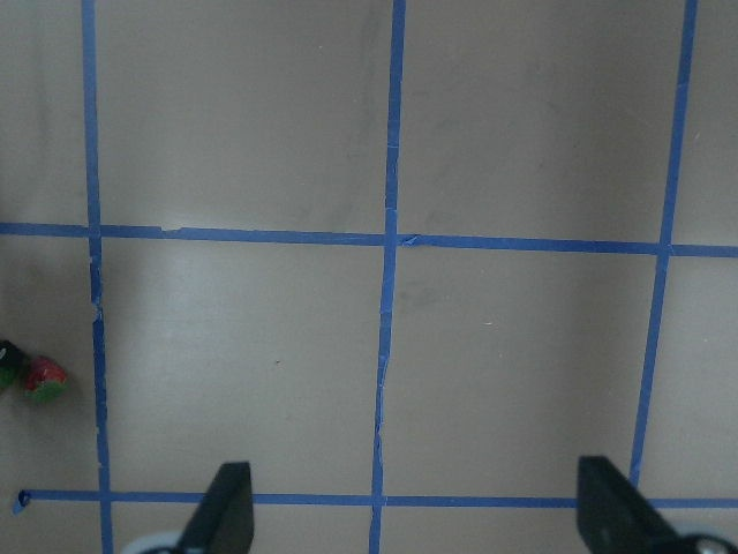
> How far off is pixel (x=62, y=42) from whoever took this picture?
about 41.8 cm
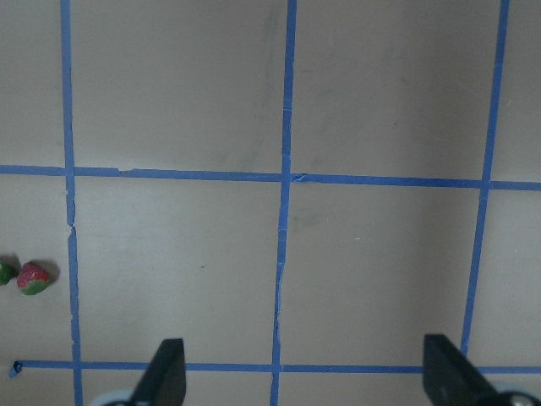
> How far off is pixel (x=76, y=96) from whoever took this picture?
about 43.2 cm
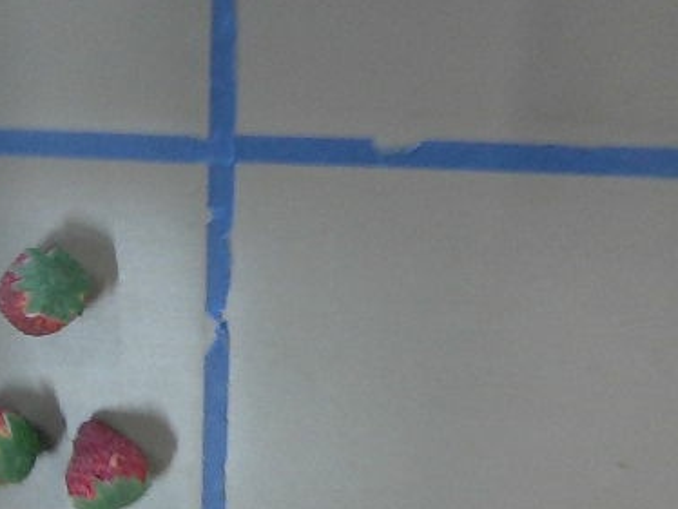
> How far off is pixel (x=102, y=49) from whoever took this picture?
about 30.0 cm
